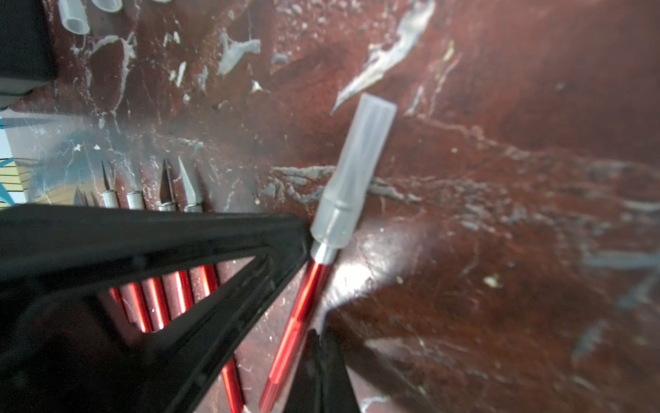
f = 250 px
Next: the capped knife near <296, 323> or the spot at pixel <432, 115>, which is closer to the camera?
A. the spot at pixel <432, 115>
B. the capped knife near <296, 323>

A

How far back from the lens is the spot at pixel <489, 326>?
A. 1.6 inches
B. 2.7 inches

B

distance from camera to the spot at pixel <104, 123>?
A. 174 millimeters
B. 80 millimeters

A

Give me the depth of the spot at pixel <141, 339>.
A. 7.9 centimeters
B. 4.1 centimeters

A

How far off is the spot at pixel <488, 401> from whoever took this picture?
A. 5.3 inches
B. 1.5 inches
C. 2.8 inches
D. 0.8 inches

C

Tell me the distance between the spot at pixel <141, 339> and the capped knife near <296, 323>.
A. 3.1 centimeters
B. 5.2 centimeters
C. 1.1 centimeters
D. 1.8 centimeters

B

